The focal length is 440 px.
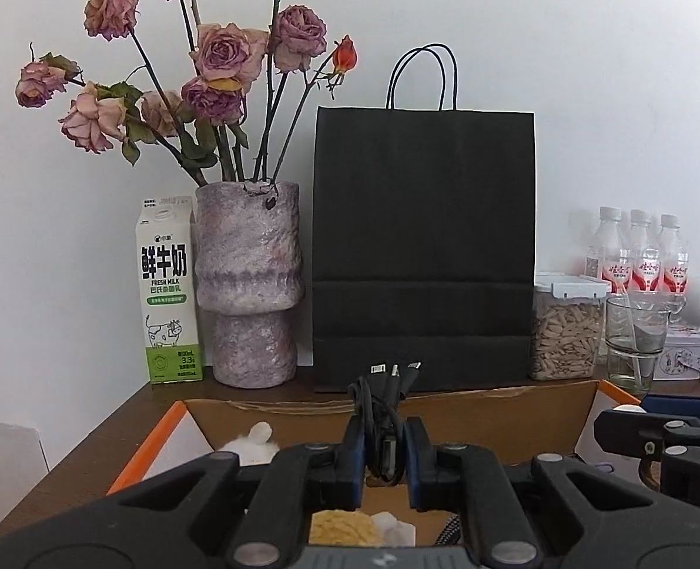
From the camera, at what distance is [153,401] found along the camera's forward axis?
18.17 inches

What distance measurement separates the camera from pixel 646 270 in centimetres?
52.8

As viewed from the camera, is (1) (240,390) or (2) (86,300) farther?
(2) (86,300)

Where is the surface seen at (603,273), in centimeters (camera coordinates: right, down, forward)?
(34.2, -2.1, 52.5)

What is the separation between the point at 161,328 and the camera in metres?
0.506

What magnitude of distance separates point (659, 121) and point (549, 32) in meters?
0.228

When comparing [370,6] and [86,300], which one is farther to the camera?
[86,300]

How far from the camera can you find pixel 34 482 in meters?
0.664

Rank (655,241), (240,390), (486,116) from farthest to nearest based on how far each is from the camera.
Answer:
(655,241) → (240,390) → (486,116)

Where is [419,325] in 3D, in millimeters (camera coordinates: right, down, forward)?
(77, 46, 485)

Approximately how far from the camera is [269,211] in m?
0.474

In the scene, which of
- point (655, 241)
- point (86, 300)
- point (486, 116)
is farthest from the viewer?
point (86, 300)

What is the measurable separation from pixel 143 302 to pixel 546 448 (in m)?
0.467

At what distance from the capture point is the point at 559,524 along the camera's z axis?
0.066 metres

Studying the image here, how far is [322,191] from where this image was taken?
47.4 centimetres

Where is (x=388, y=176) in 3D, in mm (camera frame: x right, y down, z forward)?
(41, -120, 475)

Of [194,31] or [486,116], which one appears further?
[194,31]

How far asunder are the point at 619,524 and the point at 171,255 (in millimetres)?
522

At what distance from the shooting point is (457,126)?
0.466 metres

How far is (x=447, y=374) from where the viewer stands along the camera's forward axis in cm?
48.9

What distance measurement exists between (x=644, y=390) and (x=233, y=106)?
1.824 ft

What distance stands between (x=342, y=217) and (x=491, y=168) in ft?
0.569

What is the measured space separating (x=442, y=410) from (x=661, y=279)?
0.471 metres
